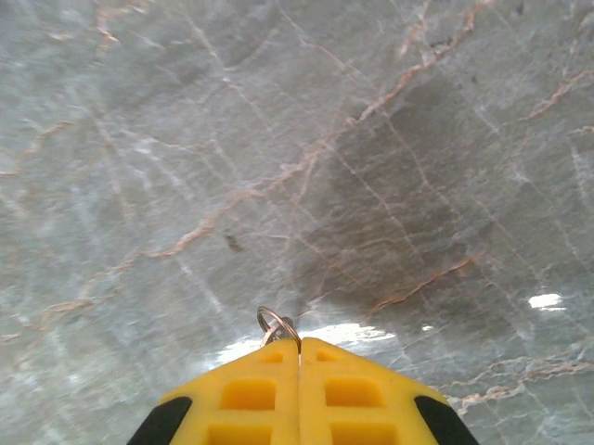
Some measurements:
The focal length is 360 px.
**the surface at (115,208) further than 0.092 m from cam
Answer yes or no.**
yes

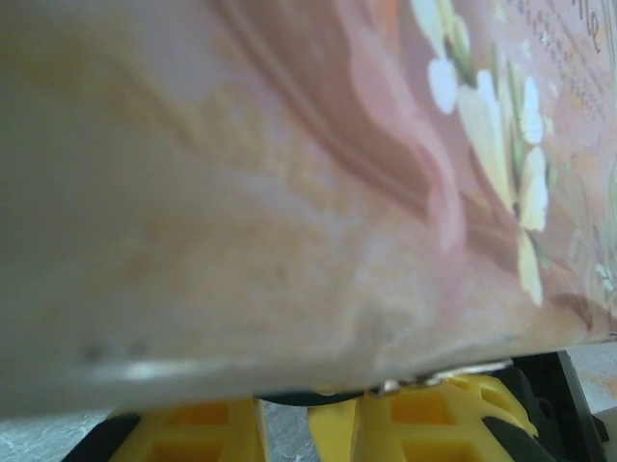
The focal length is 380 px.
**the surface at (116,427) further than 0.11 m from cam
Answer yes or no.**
no

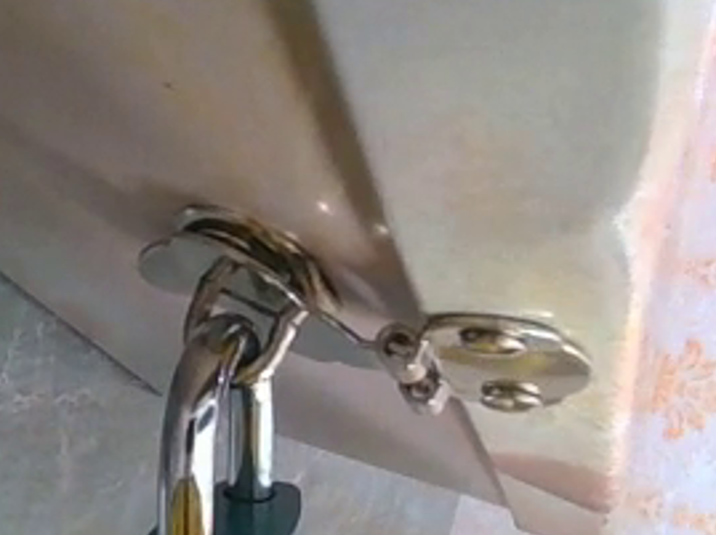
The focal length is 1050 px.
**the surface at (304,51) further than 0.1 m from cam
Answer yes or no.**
no

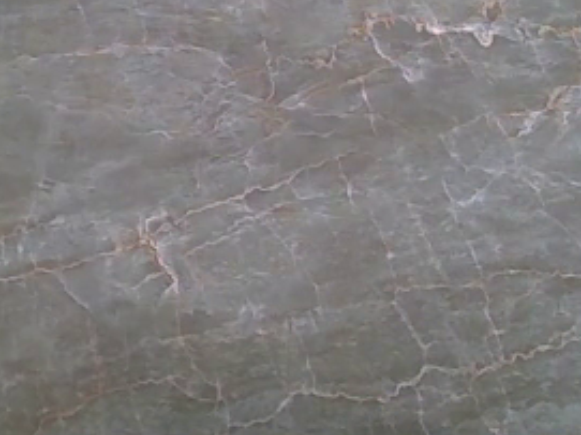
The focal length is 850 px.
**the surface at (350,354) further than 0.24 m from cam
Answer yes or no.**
no

